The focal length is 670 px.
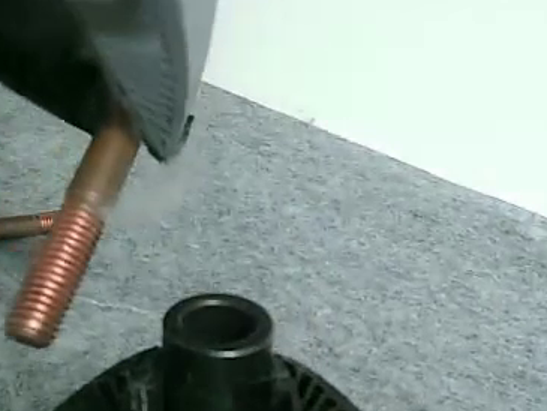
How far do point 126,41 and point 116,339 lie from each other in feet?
0.552

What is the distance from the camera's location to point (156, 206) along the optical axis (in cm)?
33.3

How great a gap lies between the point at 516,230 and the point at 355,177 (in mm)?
96

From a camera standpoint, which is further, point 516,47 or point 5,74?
point 516,47

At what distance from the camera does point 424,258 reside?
1.143 ft

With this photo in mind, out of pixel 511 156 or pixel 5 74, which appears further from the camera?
pixel 511 156

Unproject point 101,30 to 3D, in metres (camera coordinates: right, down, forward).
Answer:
(-0.025, -0.025, 0.099)

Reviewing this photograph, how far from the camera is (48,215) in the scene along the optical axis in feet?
0.955

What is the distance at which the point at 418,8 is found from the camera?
1.355 feet

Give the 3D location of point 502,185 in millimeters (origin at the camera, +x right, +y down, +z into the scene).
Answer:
(142, -12, 428)

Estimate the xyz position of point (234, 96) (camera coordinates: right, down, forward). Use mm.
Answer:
(-27, -76, 477)

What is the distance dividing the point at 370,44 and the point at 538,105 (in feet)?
0.349

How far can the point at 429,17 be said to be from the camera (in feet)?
1.353

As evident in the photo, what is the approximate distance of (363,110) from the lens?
1.475 feet

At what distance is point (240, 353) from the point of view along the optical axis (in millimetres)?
108

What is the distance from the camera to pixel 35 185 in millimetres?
324

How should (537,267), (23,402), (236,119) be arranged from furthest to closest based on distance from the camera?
1. (236,119)
2. (537,267)
3. (23,402)

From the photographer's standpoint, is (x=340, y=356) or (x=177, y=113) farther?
(x=340, y=356)

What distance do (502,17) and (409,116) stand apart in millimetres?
78

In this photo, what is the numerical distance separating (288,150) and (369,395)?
19.8cm

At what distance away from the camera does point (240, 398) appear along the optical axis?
110mm

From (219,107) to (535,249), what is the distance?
216mm

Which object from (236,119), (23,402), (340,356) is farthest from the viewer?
(236,119)
